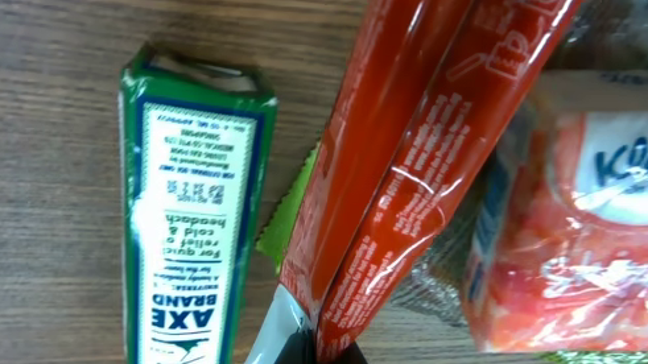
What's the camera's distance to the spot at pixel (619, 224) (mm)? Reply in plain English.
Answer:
The spot at pixel (619, 224) sits about 89 mm away.
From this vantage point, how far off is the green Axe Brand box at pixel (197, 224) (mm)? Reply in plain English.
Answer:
Approximately 101 mm.
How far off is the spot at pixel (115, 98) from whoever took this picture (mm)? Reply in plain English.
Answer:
That's 113 mm.
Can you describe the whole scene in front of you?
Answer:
A shiny red packet with pale printing runs diagonally through the middle, with dark gripper tips at its lower end. To the left, a green box labelled Axe Brand lies upside down to the camera on a brown wood-look surface. On the right are a clear-wrapped red and white package and some other crinkly plastic packaging.
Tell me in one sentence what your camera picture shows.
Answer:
It shows a close view of a shiny red packet at the gripper, with a green Axe Brand box and other plastic-wrapped packages around it on a wood-look surface.
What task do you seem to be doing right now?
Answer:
Picking up a red packet.
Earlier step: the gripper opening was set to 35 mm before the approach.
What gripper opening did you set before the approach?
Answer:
I set the gripper opening to 35 mm.
